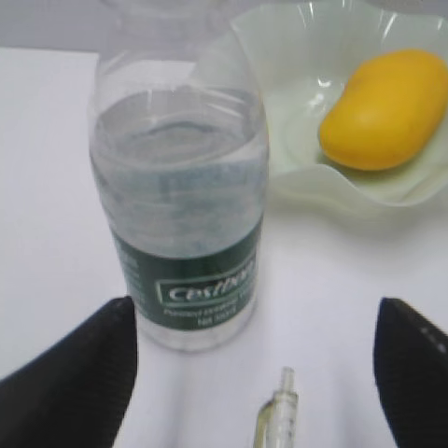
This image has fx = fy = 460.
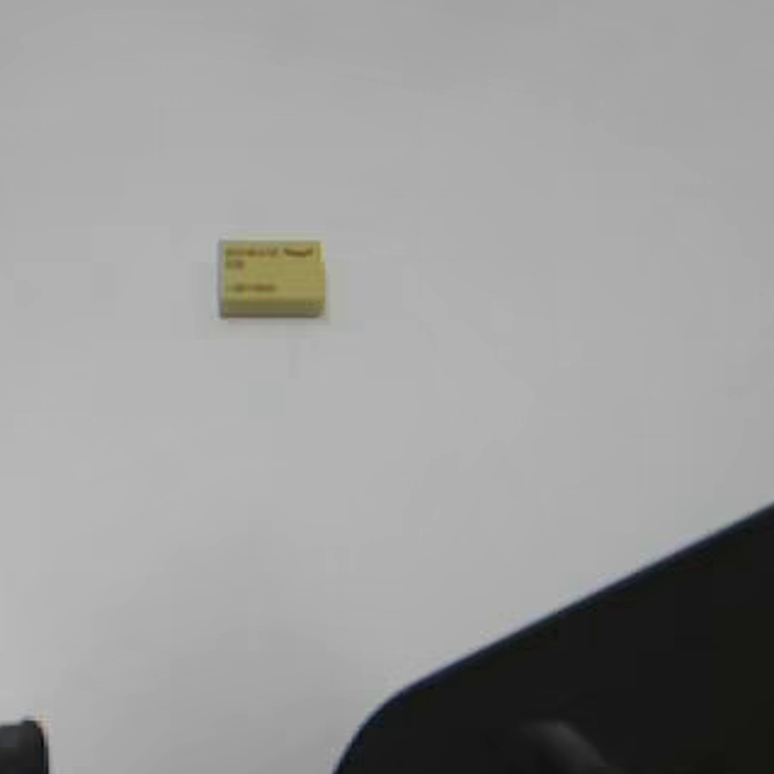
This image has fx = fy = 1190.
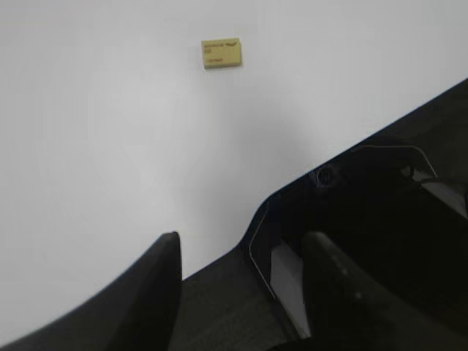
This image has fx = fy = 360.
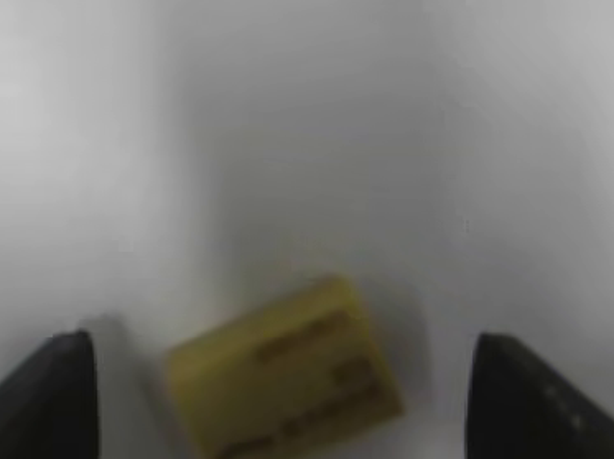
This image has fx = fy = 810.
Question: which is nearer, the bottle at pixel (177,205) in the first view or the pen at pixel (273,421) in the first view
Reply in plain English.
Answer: Of the bottle at pixel (177,205) in the first view and the pen at pixel (273,421) in the first view, the camera is closer to the bottle.

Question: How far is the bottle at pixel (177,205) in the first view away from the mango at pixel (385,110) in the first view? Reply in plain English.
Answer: Going straight from the bottle at pixel (177,205) in the first view to the mango at pixel (385,110) in the first view covers 17.2 centimetres.

